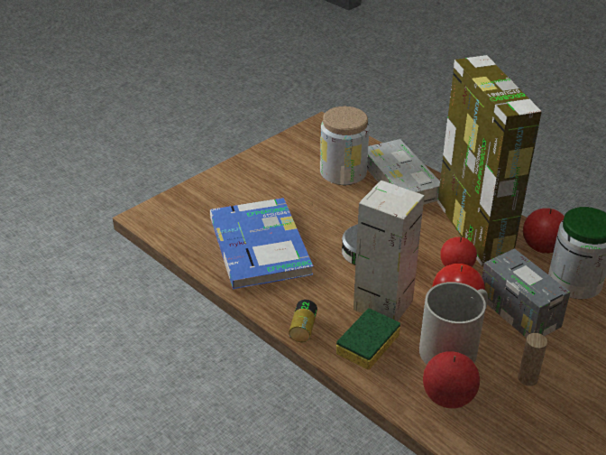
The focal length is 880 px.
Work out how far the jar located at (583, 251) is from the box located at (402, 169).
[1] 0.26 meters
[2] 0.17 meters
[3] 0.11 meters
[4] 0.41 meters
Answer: 4
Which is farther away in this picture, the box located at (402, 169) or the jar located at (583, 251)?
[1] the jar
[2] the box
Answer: 2
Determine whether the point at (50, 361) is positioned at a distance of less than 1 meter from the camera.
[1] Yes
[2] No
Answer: 2
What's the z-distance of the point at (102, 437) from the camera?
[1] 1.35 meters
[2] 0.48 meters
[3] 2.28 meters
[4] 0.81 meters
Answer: 3
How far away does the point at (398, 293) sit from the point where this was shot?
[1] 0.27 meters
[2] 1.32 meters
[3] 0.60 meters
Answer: 2
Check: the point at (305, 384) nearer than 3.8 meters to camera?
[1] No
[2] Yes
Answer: 2
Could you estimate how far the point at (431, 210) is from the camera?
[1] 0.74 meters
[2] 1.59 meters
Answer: 2
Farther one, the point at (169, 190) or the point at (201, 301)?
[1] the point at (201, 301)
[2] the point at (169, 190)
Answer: 1
